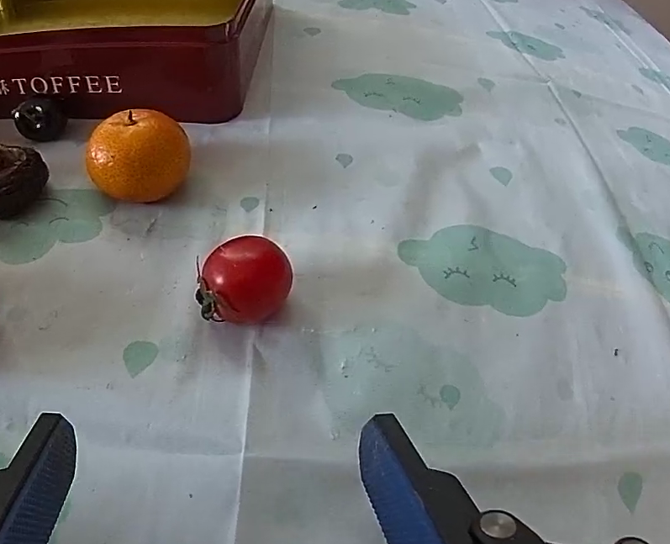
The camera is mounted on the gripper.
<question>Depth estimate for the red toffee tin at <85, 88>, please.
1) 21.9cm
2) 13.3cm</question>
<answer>1) 21.9cm</answer>
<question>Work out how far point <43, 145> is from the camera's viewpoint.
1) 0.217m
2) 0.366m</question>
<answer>1) 0.217m</answer>
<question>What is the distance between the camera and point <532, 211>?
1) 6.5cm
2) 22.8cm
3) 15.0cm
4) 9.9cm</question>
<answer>2) 22.8cm</answer>
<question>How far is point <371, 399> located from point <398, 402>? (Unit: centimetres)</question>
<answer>0.9cm</answer>
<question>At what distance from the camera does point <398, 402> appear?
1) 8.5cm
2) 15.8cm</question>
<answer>2) 15.8cm</answer>
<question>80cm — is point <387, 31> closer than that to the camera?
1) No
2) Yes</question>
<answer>2) Yes</answer>
